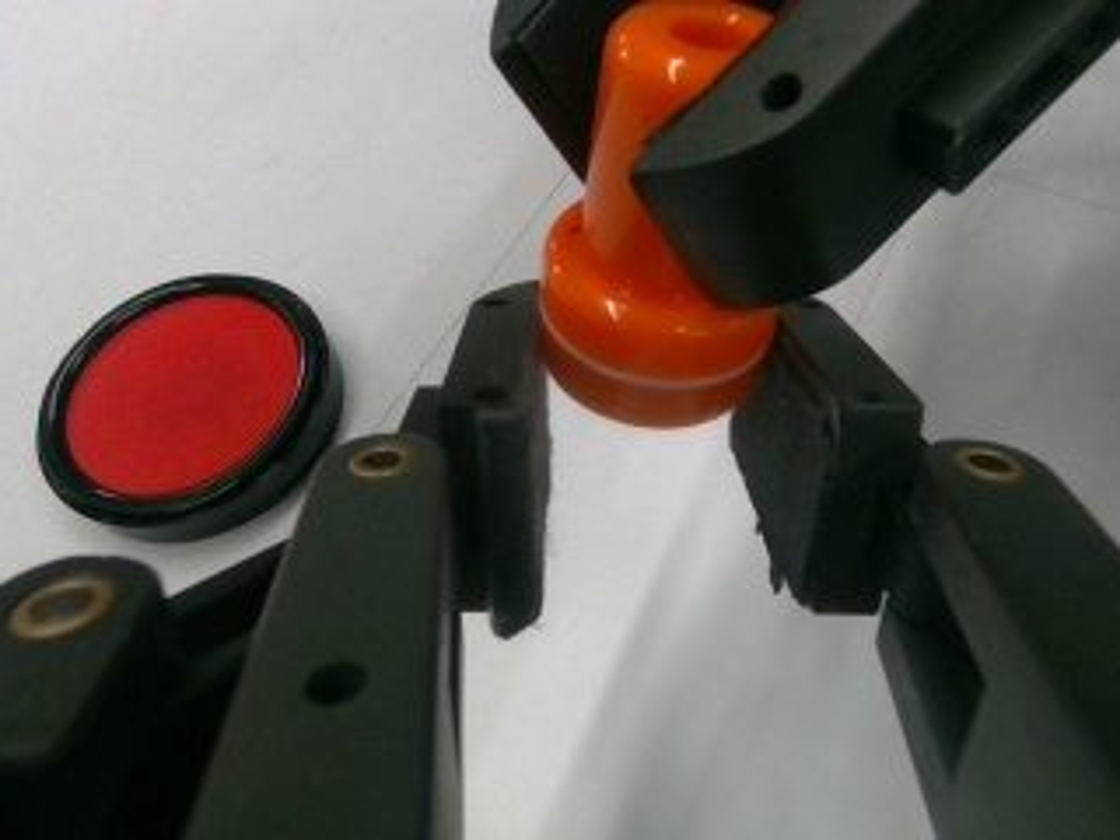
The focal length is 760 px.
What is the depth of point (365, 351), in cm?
19.4
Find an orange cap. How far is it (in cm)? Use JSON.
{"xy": [656, 351], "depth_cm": 7.8}
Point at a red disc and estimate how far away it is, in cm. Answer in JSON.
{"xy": [187, 383], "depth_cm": 17.8}
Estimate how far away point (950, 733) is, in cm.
7.0
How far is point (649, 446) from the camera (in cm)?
17.5
